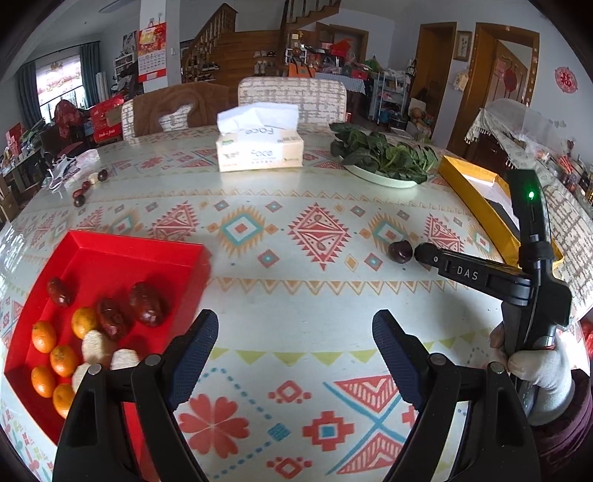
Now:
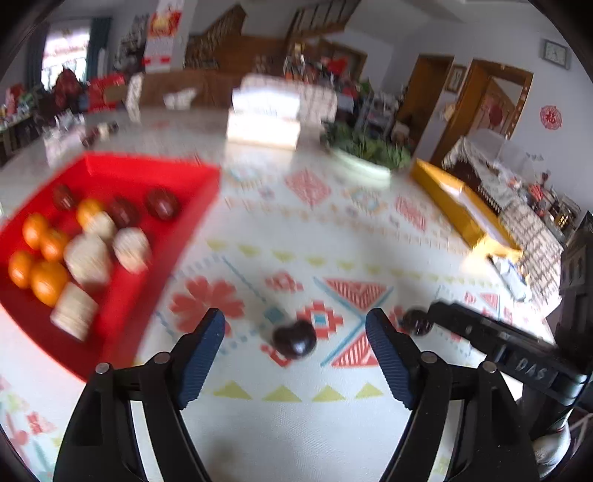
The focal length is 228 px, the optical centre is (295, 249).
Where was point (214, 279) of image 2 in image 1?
[215, 396]
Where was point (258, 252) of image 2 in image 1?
[259, 356]
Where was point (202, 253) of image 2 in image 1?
hidden
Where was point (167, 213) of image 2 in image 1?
[153, 320]
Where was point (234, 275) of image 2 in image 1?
[235, 389]
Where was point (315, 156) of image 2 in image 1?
[326, 176]
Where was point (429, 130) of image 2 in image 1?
[446, 103]
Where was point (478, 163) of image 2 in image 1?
[502, 136]
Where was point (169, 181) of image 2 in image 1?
[156, 260]
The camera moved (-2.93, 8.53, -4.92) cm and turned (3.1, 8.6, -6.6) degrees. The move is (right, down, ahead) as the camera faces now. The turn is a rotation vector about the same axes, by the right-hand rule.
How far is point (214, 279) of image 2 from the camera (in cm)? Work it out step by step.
Same point in image 1: (215, 396)
Lens distortion: too large to triangulate
Estimated depth ≈ 17.0 cm
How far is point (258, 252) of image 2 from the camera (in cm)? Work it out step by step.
Same point in image 1: (259, 356)
Lens distortion: too large to triangulate
Estimated depth ≈ 20.3 cm
